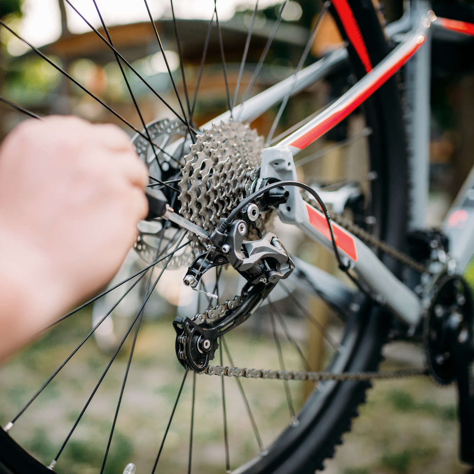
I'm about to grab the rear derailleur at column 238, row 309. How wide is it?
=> 7.2 centimetres or so.
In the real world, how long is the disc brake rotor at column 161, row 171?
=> Approximately 15.6 centimetres.
